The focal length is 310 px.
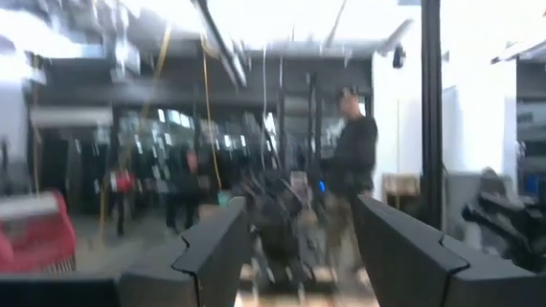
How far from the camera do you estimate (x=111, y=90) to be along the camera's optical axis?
4785 mm

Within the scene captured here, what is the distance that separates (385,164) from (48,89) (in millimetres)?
5121

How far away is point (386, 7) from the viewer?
383.2 centimetres

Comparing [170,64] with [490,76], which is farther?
[170,64]

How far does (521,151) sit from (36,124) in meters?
6.62

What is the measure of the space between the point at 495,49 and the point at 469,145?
3.859 feet

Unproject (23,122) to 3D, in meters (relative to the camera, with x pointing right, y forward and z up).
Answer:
(-3.658, 4.535, 0.449)

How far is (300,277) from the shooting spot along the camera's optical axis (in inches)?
30.15

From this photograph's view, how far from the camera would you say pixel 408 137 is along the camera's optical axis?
13.516 ft

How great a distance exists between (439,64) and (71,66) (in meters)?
5.42

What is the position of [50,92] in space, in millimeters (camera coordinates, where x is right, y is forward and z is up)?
(-3415, 4747, 940)

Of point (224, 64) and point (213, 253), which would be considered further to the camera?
point (224, 64)

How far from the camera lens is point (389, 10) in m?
3.91

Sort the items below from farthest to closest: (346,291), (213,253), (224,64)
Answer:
1. (224,64)
2. (346,291)
3. (213,253)

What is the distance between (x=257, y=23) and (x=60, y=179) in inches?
146.06

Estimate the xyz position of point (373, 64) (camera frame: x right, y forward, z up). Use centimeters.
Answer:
(143.4, 442.8, 127.6)

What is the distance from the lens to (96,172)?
4725mm

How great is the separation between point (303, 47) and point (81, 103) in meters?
3.49

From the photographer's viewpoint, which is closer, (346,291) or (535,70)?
(346,291)

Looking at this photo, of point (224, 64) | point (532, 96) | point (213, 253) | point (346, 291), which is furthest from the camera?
point (224, 64)

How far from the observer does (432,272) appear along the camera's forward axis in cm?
6.3

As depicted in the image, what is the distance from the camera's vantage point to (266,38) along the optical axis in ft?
14.84

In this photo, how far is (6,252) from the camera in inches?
12.12
